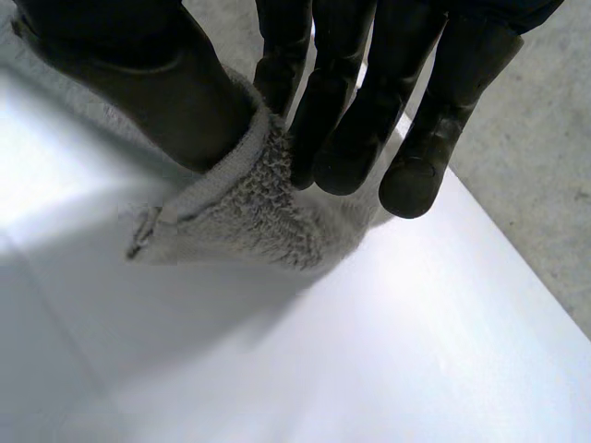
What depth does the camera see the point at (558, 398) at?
34.4 centimetres
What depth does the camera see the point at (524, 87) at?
47.7 centimetres
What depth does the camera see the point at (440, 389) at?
23.9 centimetres
